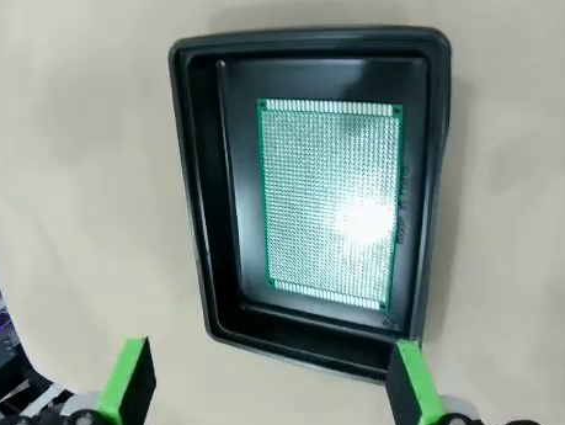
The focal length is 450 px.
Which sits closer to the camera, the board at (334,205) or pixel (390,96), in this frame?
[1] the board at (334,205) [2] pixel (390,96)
2
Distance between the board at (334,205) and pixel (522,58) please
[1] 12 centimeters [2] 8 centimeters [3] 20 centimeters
1
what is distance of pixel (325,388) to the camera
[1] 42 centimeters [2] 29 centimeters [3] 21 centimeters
2
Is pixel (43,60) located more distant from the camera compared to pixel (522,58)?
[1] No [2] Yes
2
